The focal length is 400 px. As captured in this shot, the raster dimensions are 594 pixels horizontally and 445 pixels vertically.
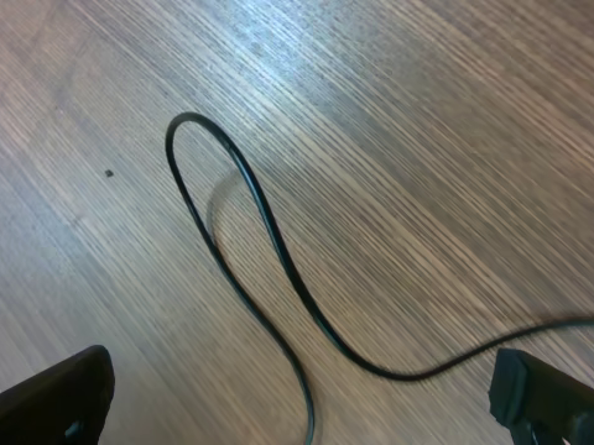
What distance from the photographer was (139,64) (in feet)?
0.757

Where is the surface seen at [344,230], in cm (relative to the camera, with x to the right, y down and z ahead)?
(2.3, 0.4, 19.1)

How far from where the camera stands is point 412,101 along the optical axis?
0.587ft

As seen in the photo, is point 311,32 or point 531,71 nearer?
point 531,71

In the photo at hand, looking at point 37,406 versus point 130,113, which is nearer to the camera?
point 37,406

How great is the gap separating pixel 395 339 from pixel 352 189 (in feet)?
0.237

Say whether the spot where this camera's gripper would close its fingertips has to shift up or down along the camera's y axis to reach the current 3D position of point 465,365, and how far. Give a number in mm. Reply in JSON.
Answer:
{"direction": "down", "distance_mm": 28}

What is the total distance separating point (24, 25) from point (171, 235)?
17.5 centimetres

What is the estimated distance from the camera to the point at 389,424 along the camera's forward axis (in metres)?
0.185

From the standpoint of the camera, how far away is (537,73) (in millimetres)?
161

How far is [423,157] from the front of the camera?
0.583 feet

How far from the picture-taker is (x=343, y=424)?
19.3cm

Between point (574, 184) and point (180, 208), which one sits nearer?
point (574, 184)

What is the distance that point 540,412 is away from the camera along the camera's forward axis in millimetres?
78

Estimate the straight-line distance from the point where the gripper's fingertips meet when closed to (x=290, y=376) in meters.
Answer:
0.116

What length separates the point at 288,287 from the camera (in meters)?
0.202

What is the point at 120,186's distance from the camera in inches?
9.32

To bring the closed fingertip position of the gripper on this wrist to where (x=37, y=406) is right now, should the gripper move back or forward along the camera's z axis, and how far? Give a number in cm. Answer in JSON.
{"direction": "back", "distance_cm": 2.5}

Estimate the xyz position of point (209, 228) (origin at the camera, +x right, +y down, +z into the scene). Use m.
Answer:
(-0.046, 0.003, 0.217)

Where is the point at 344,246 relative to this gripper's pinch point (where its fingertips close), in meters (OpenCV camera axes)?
(0.020, -0.023, 0.096)

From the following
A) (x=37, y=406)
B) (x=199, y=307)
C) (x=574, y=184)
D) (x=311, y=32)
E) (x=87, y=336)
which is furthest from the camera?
(x=87, y=336)

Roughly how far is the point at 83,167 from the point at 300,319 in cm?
16.2

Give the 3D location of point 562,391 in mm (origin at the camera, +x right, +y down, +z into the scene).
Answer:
(49, 31, 72)

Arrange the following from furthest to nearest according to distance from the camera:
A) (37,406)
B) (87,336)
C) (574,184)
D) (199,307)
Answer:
(87,336), (199,307), (574,184), (37,406)

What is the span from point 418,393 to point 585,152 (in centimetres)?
12.5

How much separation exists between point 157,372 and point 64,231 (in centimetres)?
10.5

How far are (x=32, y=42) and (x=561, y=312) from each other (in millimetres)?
331
